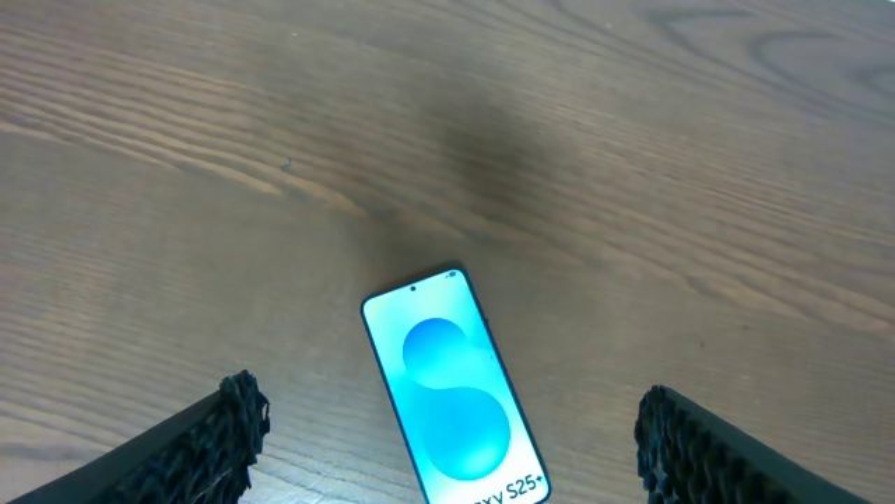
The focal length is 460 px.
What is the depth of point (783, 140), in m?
0.386
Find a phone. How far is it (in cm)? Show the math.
Pixel: (480, 466)
Endpoints: (398, 421), (506, 378)
Size in the image = √((506 − 398)² + (421 − 378)²) = 116 px
Physical size ≈ 7.3 cm
Distance from the camera = focal length × physical size ÷ size in the image = 460 × 7.3 ÷ 116 = 28.9 cm
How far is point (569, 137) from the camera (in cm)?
36.2
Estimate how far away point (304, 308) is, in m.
0.300
